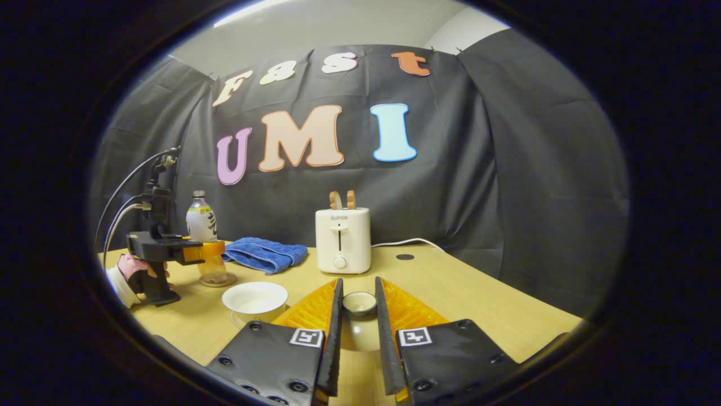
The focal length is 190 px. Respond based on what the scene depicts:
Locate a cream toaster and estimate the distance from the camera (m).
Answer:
(342, 239), 0.405 m

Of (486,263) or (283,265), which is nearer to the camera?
(283,265)

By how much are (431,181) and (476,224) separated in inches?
10.15

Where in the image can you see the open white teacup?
(254, 298)

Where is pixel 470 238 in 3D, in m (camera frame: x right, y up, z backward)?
(0.420, -0.137, -0.601)

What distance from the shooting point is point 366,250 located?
0.420m

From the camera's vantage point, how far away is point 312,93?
0.695 meters

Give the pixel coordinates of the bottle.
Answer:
[201, 223]

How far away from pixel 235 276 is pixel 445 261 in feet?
1.787

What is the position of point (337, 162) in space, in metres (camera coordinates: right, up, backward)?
(-0.094, 0.199, -0.691)

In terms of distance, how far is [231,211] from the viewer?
0.707 meters

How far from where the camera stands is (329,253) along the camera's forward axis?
409 mm

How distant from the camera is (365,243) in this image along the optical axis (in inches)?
16.41

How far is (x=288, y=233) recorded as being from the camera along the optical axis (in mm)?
708

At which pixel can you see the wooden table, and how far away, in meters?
(479, 293), 0.235 meters

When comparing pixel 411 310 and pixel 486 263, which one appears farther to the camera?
pixel 486 263

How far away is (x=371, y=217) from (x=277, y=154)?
49.8 centimetres

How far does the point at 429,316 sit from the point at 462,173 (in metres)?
0.639

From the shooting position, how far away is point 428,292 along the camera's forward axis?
0.921ft

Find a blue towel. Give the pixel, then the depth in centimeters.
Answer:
[263,254], 43.7 centimeters

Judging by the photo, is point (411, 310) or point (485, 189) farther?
point (485, 189)

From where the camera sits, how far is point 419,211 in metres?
0.642

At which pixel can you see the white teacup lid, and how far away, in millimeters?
(359,316), 105 millimeters
